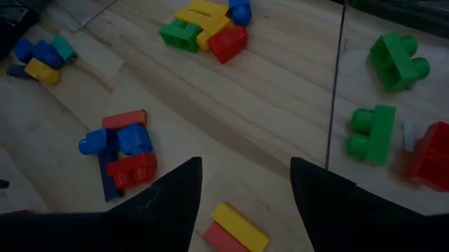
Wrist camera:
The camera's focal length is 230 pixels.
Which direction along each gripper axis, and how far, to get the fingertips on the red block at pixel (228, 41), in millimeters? 9 millimeters left / 57 millimeters up / 266 millimeters forward.
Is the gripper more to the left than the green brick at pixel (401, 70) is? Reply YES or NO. YES.
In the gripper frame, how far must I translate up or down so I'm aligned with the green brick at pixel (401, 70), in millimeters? 26 millimeters up.
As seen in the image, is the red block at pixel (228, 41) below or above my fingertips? Above.
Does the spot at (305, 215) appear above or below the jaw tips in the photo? Below.
